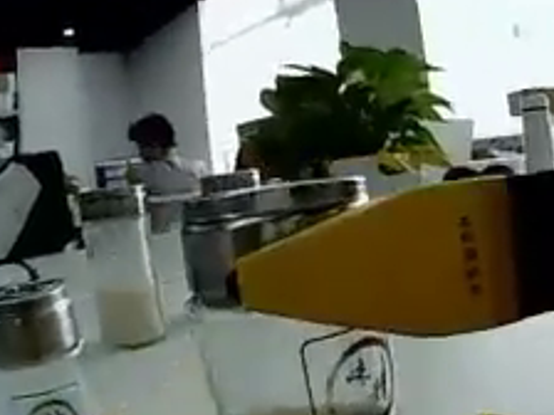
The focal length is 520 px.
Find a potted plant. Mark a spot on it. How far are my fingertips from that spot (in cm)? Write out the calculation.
Where the fingertips would meet: at (296, 399), depth ≈ 12.4 cm
Potted plant: at (369, 107), depth ≈ 96.6 cm
Ahead = object depth − fingertip depth = 96.6 − 12.4 = 84.2 cm
Right of the fingertips ≈ 12.1 cm
Down from the fingertips ≈ -22.2 cm
Distance = √(ahead² + right² + down²) = √(84.2² + 12.1² + (-22.2)²) = 87.9 cm
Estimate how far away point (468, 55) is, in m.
2.538
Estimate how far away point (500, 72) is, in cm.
241.4
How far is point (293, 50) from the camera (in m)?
3.564
